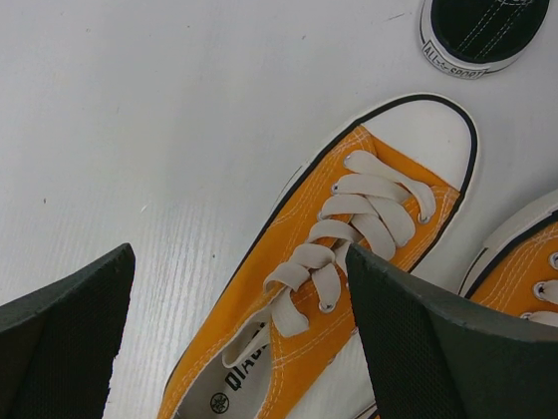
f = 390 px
Query: gripper axis vs the orange shoe seen at (386, 188): inside 43 mm? True or false?
Result: False
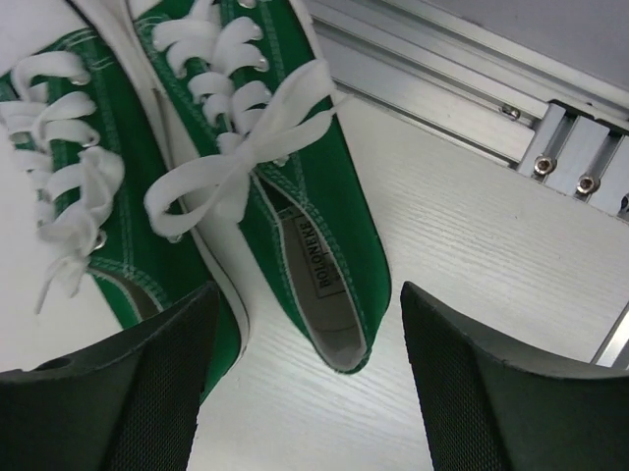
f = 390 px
Query: gripper axis vs the green canvas sneaker seen at (73, 117): inside 50 mm? True or false?
Result: False
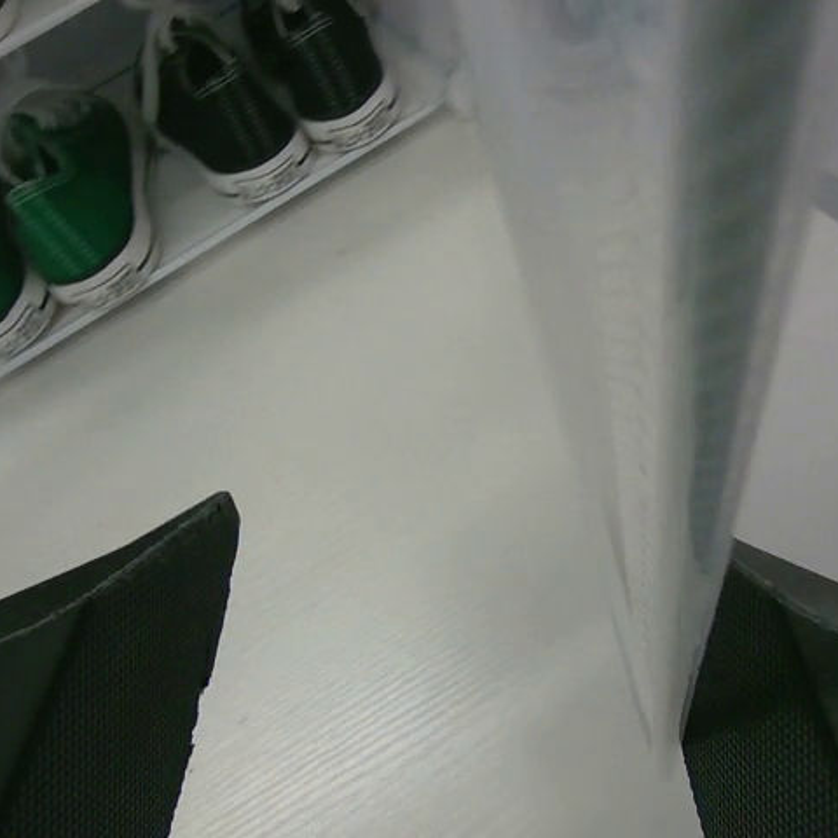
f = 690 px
Query: gripper axis vs the black canvas sneaker seen at (313, 44): inside 30 mm? True or false?
Result: False
